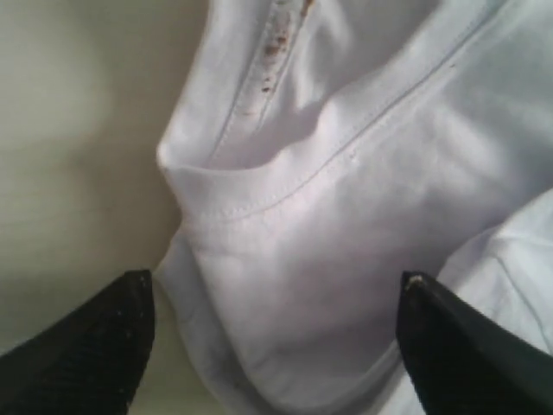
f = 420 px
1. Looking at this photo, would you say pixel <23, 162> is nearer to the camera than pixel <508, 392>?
No.
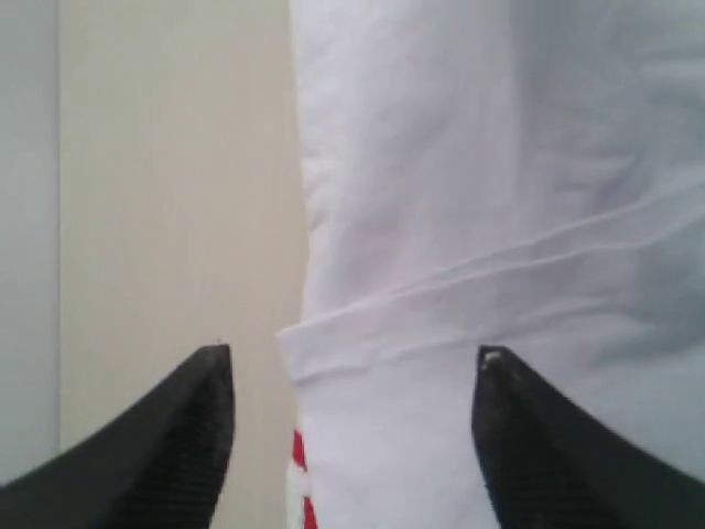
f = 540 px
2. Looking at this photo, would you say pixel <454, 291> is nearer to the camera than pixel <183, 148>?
Yes.
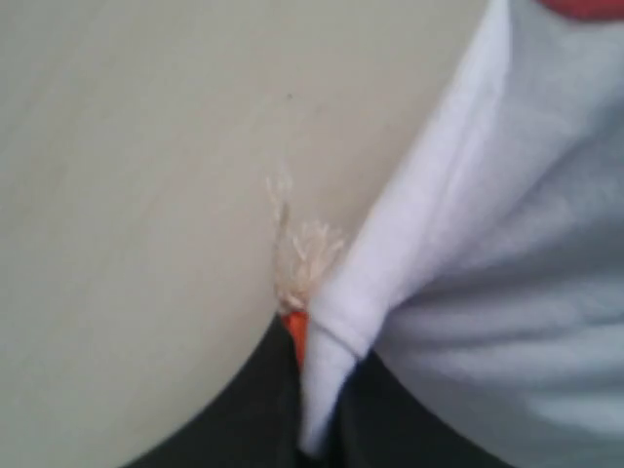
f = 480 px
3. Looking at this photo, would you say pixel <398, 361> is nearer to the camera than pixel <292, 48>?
Yes.
